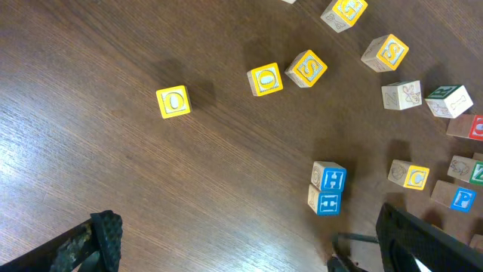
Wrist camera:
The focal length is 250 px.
[INFO] the wooden block at (x=448, y=100) lateral side vs the fingertips: right
[INFO] jaw tips to the wooden block at (x=448, y=100) forward along the gripper's pointing direction: 21.9 centimetres
